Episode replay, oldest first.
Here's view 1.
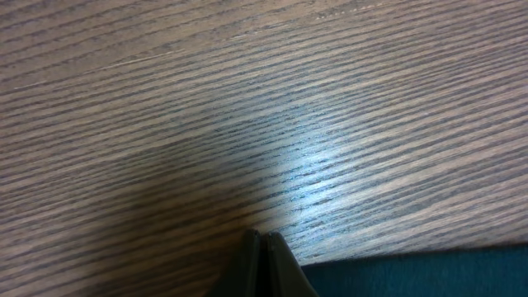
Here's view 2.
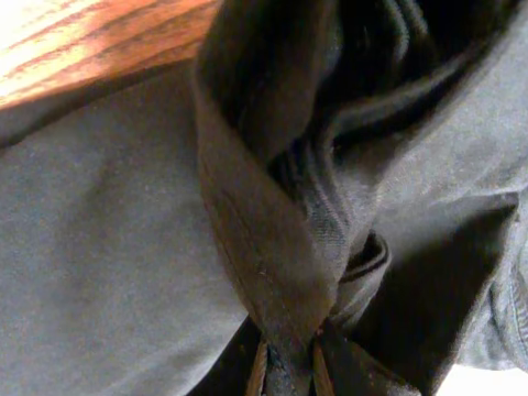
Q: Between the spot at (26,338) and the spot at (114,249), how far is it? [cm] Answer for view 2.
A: It's about 5.7 centimeters.
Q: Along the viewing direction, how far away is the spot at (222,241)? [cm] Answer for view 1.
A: Looks like 9.9 centimeters.
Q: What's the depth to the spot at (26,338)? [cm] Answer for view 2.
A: Depth: 16.2 centimeters.
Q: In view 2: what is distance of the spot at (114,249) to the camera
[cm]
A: Maybe 15.4 centimeters.
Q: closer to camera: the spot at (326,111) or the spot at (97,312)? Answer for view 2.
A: It looks like the spot at (326,111) is nearer.
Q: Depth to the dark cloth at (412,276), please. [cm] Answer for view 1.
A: Depth: 10.0 centimeters.
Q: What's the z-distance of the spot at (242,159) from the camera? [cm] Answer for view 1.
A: Somewhere near 10.5 centimeters.
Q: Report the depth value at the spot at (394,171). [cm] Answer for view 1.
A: About 10.7 centimeters.
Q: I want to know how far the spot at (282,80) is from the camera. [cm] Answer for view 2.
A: Roughly 13.2 centimeters.
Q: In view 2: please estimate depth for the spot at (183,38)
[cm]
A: Roughly 12.7 centimeters.
